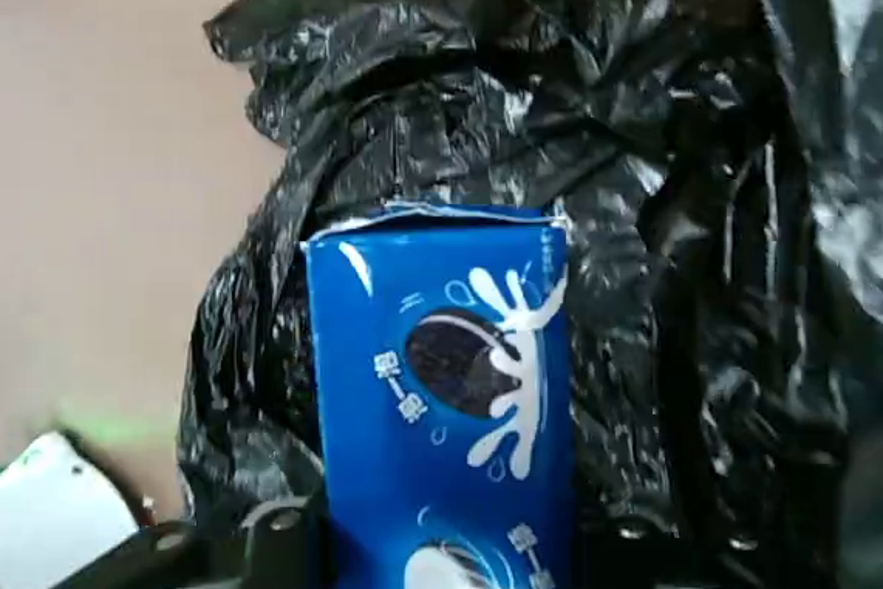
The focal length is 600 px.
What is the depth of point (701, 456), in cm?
16.3
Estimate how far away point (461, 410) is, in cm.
10.0
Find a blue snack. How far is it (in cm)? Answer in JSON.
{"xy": [438, 405], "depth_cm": 10.0}
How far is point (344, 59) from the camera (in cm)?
27.6
